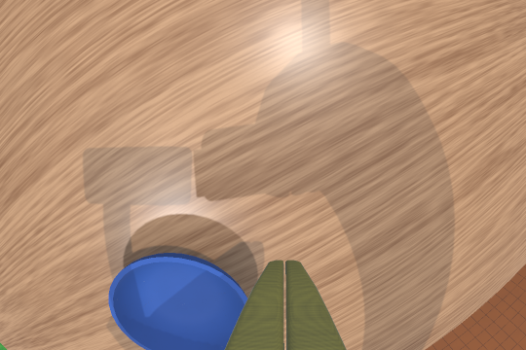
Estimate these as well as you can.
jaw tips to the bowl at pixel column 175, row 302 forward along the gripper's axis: 1 cm
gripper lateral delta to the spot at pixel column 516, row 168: 21 cm right
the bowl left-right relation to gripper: Left
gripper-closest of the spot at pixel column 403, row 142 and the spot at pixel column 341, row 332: The spot at pixel column 403, row 142
